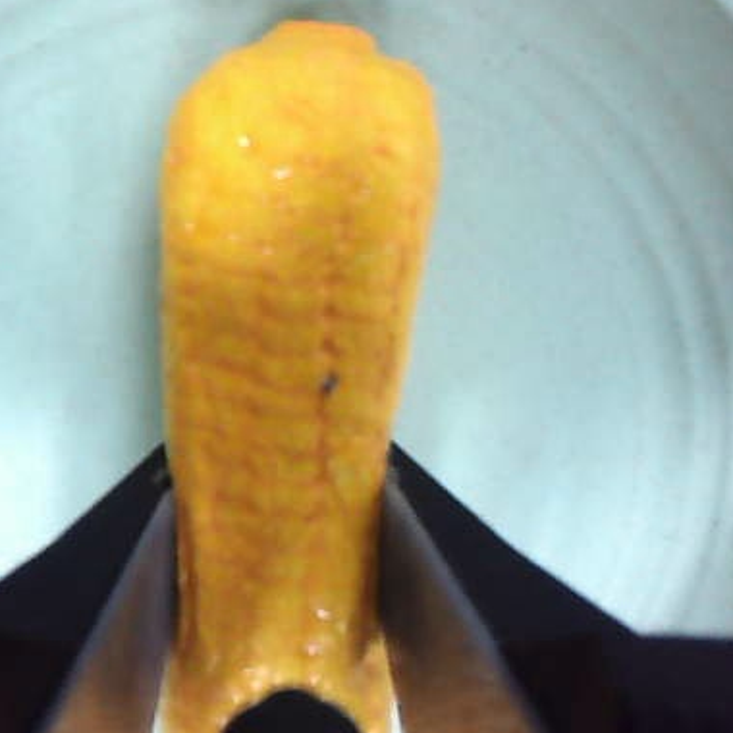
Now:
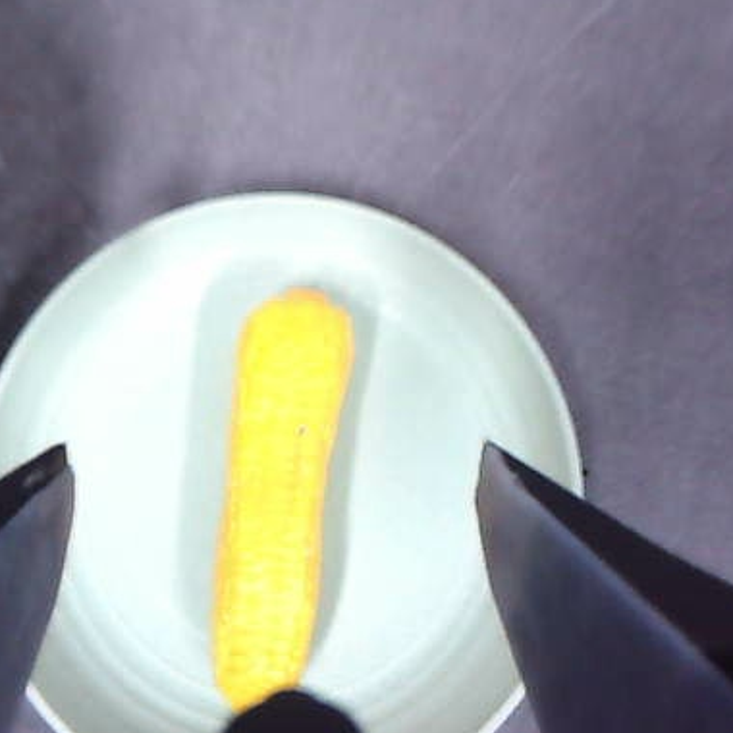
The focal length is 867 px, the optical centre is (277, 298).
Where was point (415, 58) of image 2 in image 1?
out of view
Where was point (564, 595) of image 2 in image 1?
on the gripper
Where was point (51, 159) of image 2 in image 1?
out of view
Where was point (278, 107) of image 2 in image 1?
out of view
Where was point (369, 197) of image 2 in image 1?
out of view
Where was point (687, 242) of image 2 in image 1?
out of view
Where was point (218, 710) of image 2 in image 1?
out of view
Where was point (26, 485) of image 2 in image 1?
on the gripper
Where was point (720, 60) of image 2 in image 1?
out of view
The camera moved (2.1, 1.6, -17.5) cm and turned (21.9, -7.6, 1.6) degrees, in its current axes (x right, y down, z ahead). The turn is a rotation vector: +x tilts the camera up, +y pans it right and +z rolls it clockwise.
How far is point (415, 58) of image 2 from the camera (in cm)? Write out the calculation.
In image 1: out of view, so can't triangulate
Estimated depth ≈ 35.2 cm
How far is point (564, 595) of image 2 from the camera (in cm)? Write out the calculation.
In image 1: it moves with the camera, so can't triangulate
Estimated depth ≈ 10.2 cm
